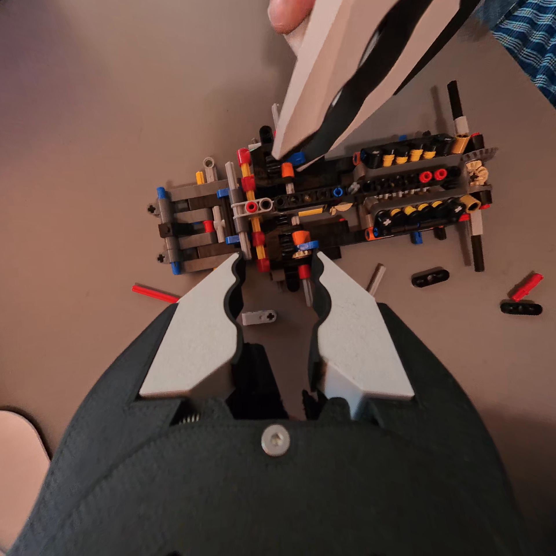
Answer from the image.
depth to pixel (538, 225): 159 millimetres
farther item, the lego chassis at (316, 198) vs pixel (436, 113): pixel (436, 113)
the tan tabletop at (90, 120) → pixel (86, 72) length: 35 millimetres
the tan tabletop at (90, 120) z distance from camera: 167 millimetres
pixel (123, 324) camera depth: 164 millimetres
lens-to-pixel (26, 71) distance: 168 millimetres
farther one between pixel (332, 112) and pixel (478, 237): pixel (478, 237)
